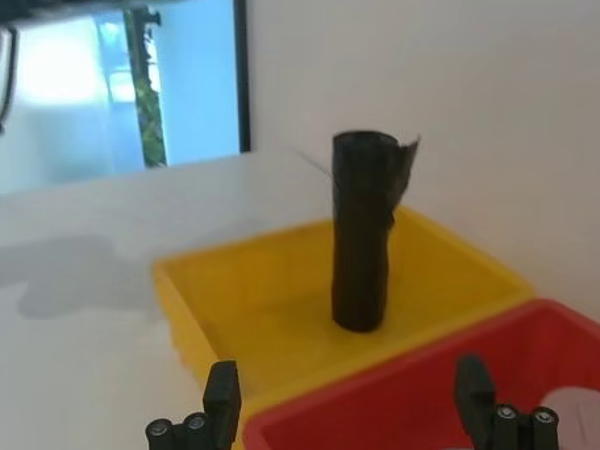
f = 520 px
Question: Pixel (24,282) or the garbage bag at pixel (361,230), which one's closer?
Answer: The garbage bag at pixel (361,230), I think.

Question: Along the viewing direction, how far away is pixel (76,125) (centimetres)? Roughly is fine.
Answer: Looks like 158 centimetres.

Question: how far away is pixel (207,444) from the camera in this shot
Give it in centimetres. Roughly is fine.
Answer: 14 centimetres from the camera.

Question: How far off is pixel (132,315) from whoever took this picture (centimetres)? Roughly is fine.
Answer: Maybe 48 centimetres.

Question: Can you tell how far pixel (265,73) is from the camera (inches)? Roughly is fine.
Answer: Somewhere near 37 inches.

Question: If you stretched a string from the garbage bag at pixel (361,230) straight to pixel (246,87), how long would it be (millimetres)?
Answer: Roughly 717 millimetres.

